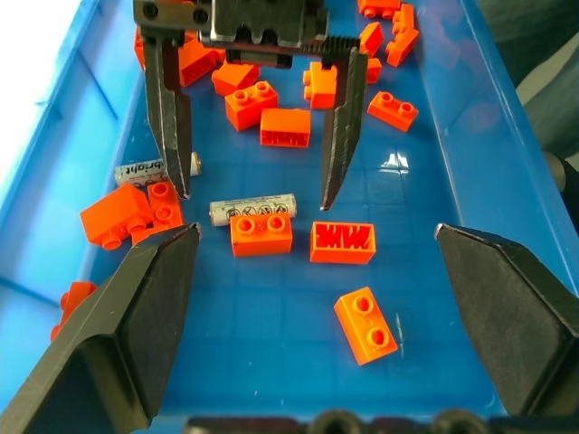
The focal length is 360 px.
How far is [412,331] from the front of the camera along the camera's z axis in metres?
0.179

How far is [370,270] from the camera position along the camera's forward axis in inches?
7.61

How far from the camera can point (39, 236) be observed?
0.149 metres

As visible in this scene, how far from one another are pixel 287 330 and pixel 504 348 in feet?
0.375

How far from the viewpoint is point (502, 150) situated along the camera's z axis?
0.579 feet

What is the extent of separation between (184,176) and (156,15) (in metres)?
0.066

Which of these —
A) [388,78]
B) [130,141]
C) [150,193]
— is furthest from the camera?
[388,78]

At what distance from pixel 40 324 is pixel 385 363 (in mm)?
153

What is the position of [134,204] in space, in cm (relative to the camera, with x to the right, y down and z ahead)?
(-7.6, -0.7, 17.8)

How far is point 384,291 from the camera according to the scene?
0.188 metres

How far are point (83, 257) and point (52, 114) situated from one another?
0.068 metres

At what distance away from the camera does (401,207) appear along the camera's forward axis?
214 mm

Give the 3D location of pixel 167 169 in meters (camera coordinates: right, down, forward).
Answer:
(-0.055, -0.023, 0.164)

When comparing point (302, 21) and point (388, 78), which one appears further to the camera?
point (388, 78)

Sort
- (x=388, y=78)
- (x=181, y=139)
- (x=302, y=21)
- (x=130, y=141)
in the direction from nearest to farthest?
(x=302, y=21) < (x=181, y=139) < (x=130, y=141) < (x=388, y=78)

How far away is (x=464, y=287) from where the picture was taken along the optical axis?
0.088 metres

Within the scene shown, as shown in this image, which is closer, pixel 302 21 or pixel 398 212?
pixel 302 21

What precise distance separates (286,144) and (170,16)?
0.106m

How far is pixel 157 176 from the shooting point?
0.654 ft

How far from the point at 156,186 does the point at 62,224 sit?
0.048m

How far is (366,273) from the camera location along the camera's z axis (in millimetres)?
192

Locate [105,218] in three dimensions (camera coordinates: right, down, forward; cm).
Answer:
(-9.0, -0.1, 17.6)

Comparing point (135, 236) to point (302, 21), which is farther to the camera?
point (135, 236)
